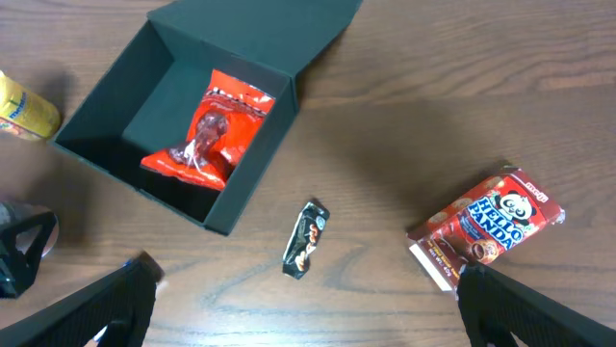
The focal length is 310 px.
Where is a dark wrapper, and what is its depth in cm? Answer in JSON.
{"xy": [313, 217], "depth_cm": 34.8}
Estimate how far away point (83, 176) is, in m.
0.39
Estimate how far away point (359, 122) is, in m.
0.40
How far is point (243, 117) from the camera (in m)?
0.37
